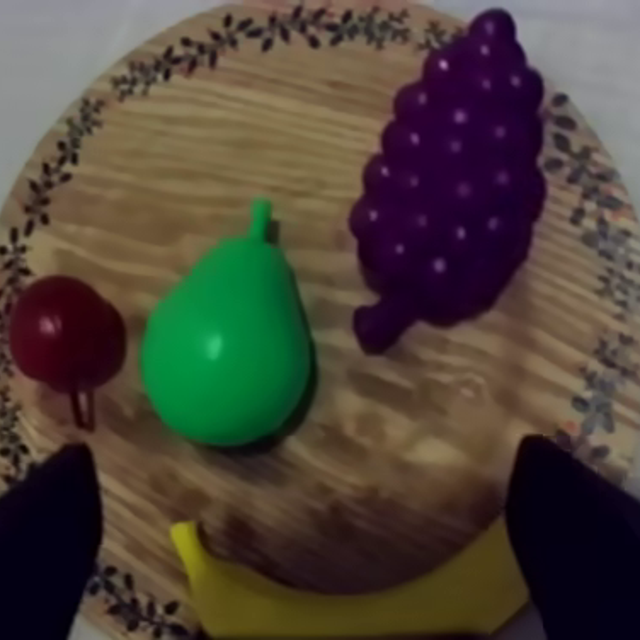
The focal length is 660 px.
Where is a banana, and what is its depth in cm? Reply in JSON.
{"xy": [356, 603], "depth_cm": 22.4}
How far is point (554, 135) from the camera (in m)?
0.261
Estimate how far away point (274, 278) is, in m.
0.253
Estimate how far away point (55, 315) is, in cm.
27.4
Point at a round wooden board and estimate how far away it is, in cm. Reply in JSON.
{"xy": [154, 152], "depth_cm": 32.7}
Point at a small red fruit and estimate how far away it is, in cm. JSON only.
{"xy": [65, 332], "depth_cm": 27.5}
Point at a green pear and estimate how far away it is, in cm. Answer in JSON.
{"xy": [227, 341], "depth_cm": 23.5}
